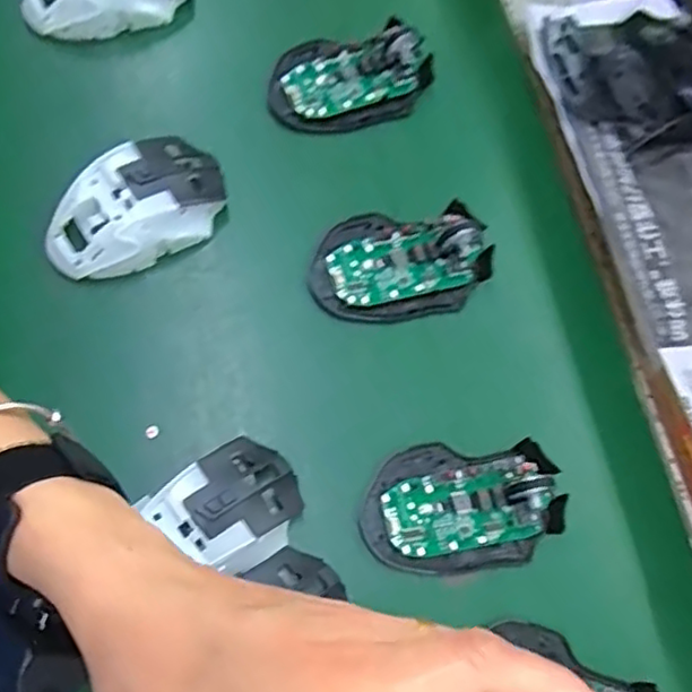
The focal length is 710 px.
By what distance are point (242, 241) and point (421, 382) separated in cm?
14.7

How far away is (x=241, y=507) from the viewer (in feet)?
1.195

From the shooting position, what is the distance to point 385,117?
51.9 cm

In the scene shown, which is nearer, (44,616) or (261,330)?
(44,616)

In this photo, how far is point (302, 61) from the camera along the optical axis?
0.518 m

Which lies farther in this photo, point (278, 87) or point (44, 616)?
point (278, 87)

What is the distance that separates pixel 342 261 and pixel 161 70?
0.202 metres

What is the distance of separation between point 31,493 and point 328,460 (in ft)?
0.691

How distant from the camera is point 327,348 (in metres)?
0.444

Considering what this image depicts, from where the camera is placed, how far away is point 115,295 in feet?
1.467

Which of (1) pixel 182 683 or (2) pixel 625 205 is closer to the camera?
(1) pixel 182 683

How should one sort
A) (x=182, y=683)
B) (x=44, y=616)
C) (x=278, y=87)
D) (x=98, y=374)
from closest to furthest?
(x=182, y=683)
(x=44, y=616)
(x=98, y=374)
(x=278, y=87)

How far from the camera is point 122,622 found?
0.638 feet

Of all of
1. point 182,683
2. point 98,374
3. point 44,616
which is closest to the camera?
point 182,683

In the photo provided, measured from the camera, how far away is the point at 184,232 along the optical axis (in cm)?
44.7

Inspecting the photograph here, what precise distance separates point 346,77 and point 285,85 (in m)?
0.043

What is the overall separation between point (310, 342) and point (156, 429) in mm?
109

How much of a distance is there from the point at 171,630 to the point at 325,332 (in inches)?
10.88

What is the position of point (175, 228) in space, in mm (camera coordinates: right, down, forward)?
(-105, -70, 440)

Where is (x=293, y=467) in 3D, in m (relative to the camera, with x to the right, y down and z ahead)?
(-0.031, 0.072, 0.409)

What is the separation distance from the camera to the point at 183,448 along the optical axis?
404 mm

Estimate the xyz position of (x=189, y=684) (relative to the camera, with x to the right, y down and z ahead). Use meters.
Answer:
(-0.041, 0.090, 0.176)

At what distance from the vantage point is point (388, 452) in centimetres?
42.3
